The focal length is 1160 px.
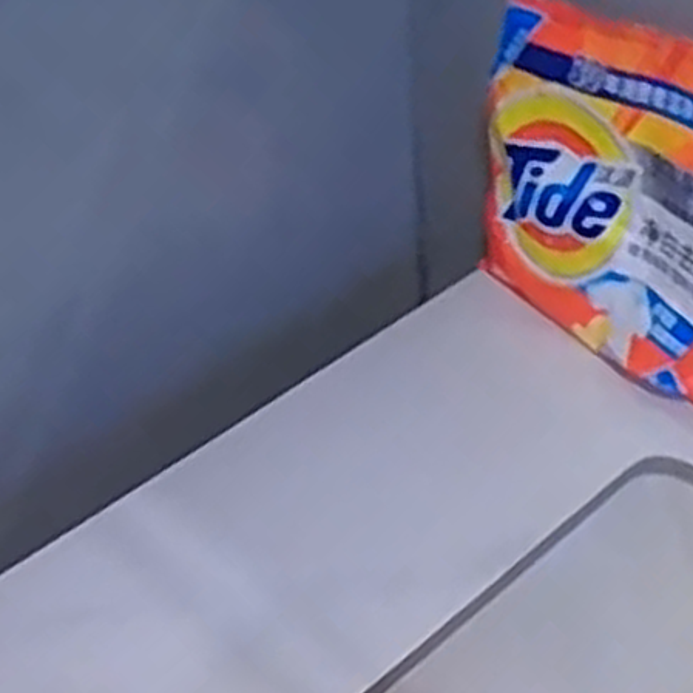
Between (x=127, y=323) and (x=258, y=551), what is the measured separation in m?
0.197

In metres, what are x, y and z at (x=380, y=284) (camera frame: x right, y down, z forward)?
(0.023, -0.043, 0.800)

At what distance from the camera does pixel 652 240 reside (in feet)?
2.031

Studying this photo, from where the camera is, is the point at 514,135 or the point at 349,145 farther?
the point at 349,145

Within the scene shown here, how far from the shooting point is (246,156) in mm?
703

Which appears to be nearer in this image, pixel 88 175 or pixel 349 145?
pixel 88 175

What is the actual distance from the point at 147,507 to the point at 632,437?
0.832ft

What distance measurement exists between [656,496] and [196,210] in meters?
0.311

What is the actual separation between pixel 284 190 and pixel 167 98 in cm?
12.0

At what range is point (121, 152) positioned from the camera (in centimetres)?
63.4

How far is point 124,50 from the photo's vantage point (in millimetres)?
600

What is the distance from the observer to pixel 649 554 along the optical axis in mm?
614

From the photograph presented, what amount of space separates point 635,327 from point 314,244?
0.230 meters

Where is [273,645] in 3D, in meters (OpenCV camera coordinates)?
(-0.033, 0.136, 0.531)

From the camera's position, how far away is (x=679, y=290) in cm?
59.8

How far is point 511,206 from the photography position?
0.692m

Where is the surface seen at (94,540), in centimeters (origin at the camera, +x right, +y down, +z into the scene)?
(-12.4, 9.6, 57.0)

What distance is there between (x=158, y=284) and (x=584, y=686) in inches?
13.08

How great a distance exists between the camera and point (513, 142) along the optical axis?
2.194 feet

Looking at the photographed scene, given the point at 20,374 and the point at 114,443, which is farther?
the point at 114,443

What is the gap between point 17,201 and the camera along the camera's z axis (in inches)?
23.15
